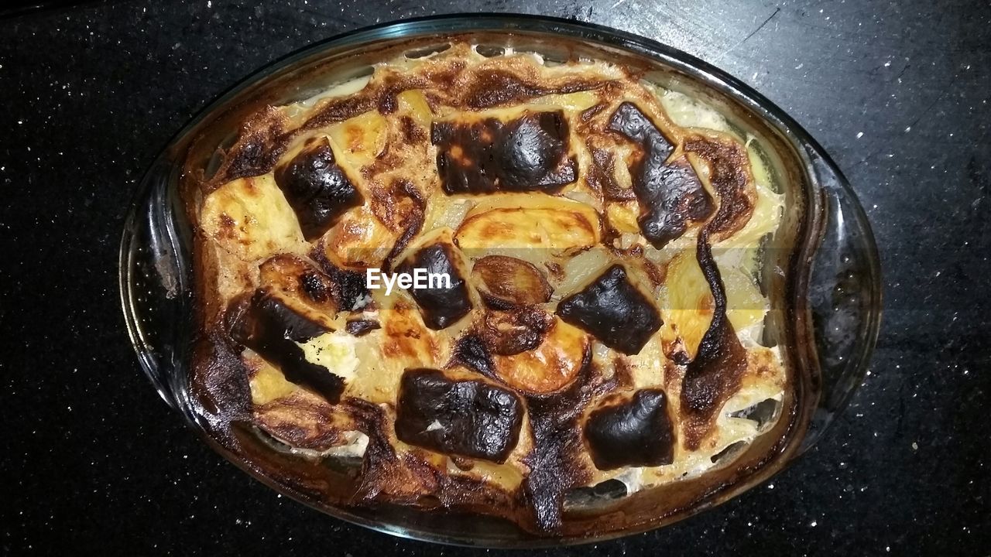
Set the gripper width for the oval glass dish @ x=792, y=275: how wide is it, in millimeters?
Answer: 250 millimeters
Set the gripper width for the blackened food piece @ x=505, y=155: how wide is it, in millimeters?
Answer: 30 millimeters
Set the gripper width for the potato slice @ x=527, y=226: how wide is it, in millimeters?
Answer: 31 millimeters
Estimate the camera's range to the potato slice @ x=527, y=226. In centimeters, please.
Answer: About 38.1 centimeters.
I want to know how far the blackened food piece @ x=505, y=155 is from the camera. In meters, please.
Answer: The camera is 0.365 meters from the blackened food piece @ x=505, y=155.
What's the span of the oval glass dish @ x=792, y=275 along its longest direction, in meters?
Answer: It comes to about 0.358 meters.
